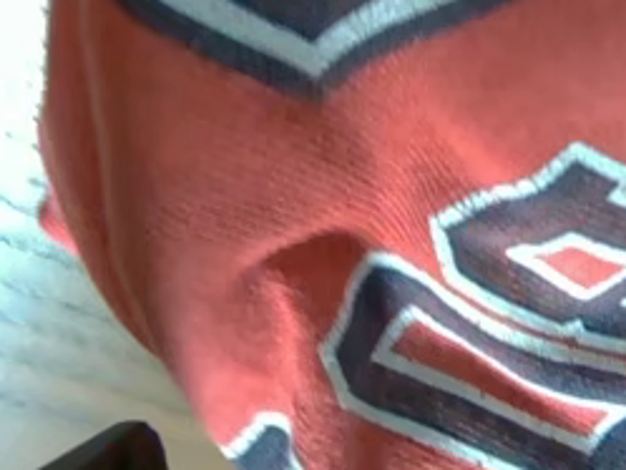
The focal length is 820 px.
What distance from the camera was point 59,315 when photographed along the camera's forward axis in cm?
14.7

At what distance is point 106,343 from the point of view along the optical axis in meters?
0.153

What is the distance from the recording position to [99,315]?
0.148 m

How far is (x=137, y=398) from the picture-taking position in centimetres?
16.6

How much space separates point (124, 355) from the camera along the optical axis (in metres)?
0.157

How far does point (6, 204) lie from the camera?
0.423 ft

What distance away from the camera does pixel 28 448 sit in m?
0.174
